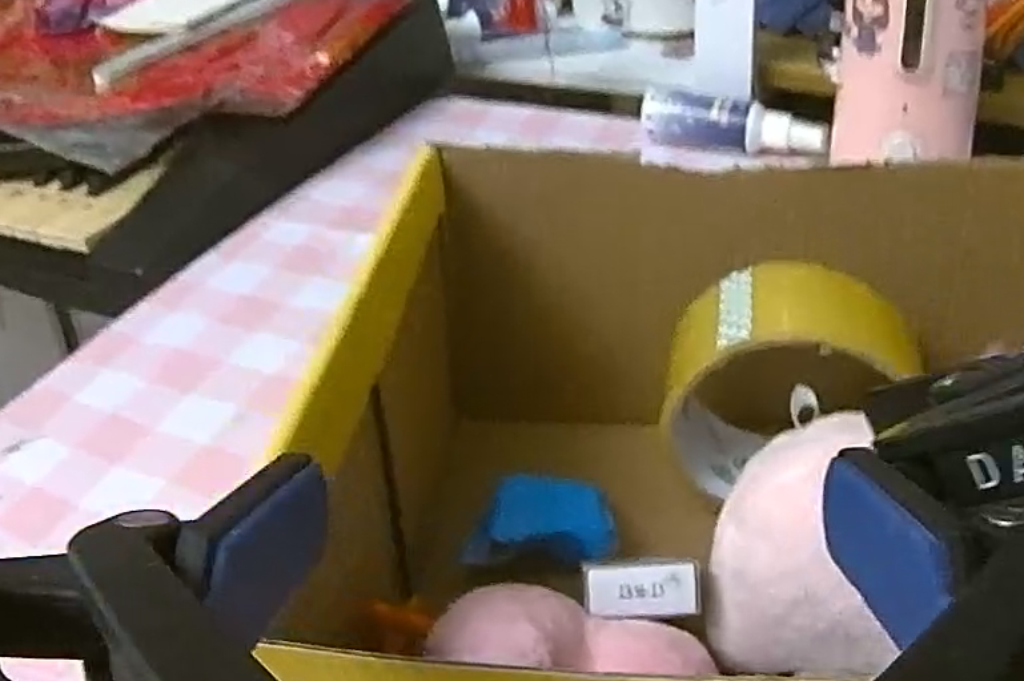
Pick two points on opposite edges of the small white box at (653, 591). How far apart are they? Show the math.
Actual size ≈ 3.2 cm
Edge pixels: (583, 591), (699, 591)
Size in the image = 699 − 583 = 116 px
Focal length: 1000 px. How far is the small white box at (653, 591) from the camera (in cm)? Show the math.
Depth = focal length × actual size ÷ size in the image = 1000 × 3.2 ÷ 116 = 27.6 cm
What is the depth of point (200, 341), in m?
0.450
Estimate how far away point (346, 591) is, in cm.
23.5
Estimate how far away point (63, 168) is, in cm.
57.5
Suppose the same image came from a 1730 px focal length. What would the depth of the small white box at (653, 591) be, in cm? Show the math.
Depth = focal length × actual size ÷ size in the image = 1730 × 3.2 ÷ 116 = 47.7 cm
